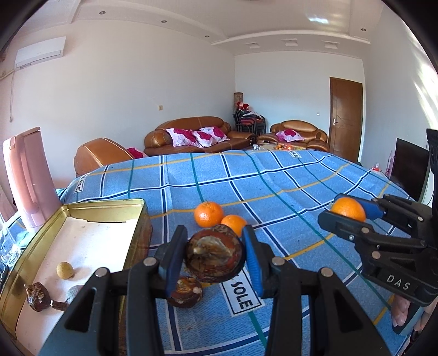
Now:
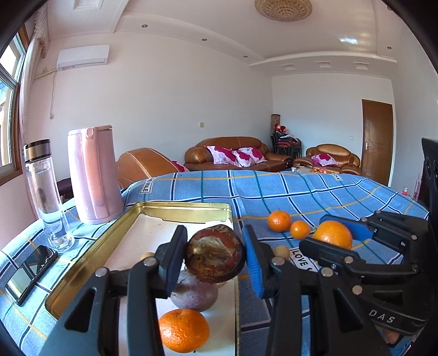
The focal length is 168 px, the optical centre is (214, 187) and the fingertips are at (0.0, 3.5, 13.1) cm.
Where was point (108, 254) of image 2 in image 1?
[38, 264]
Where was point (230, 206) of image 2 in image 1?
[144, 200]
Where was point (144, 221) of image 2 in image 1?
[70, 224]
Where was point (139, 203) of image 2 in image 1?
[63, 206]
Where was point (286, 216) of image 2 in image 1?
[215, 209]
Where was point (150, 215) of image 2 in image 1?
[76, 217]
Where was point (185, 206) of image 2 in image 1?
[104, 204]
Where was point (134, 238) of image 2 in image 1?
[60, 245]
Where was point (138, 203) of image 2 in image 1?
[63, 206]
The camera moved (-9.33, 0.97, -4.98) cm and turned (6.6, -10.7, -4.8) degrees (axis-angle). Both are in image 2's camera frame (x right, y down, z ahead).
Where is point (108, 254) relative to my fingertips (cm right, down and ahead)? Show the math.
In image 1: (38, 264)
Lens distortion: too large to triangulate
Estimated depth ≈ 21.1 cm
Right of the camera ≈ -16.8 cm
Down from the camera ≈ 10.6 cm
Offset = (right, down, depth) - fingertips = (-16.8, 10.6, 21.1) - (0.0, 3.5, 13.1) = (-16.8, 7.1, 8.0) cm
Would the fingertips close on that exact spot? no
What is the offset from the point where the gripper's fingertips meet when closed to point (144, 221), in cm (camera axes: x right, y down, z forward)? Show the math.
In image 1: (70, 224)
Lens distortion: too large to triangulate
Estimated depth ≈ 31.8 cm
Right of the camera ≈ -14.3 cm
Down from the camera ≈ 7.0 cm
Offset = (right, down, depth) - fingertips = (-14.3, 7.0, 31.8) - (0.0, 3.5, 13.1) = (-14.3, 3.5, 18.7) cm
Would the fingertips close on that exact spot? no
